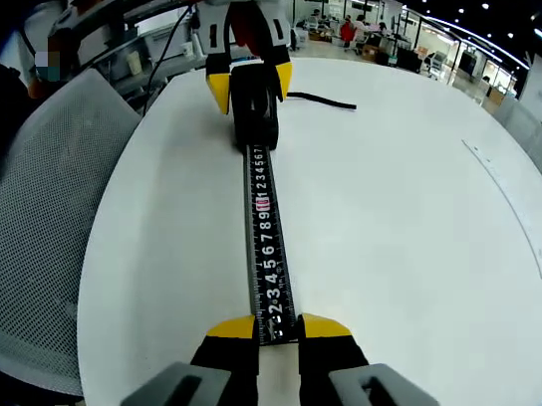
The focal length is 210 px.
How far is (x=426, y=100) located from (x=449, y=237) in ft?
1.377

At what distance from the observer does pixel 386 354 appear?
0.323ft

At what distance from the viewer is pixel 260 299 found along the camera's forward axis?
11.7 cm

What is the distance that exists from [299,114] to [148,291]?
272mm

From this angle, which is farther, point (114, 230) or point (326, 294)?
point (114, 230)

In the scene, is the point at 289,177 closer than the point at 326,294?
No

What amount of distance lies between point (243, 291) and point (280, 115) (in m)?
0.230

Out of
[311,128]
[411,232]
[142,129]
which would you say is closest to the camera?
[411,232]

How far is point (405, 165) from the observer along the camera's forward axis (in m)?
0.209

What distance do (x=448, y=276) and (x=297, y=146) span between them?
203mm

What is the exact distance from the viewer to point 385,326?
0.365 feet

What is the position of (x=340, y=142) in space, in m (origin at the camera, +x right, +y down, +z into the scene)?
(0.080, -0.072, 0.232)

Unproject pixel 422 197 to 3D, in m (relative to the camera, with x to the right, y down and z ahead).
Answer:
(0.158, -0.008, 0.179)

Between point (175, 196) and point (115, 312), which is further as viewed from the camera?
point (175, 196)

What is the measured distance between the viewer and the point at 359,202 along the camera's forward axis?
177 mm

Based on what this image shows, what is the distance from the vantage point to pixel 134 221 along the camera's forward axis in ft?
0.572

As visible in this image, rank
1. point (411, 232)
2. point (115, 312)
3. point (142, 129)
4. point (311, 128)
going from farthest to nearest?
point (142, 129)
point (311, 128)
point (411, 232)
point (115, 312)

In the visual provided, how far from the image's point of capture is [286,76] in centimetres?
20.3

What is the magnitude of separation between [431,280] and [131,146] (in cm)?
39.5

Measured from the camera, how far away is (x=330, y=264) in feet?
0.473

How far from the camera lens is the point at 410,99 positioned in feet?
1.156

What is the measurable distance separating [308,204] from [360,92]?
0.305 metres

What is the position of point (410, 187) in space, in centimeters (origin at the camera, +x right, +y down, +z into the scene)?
(14.8, -1.9, 18.8)
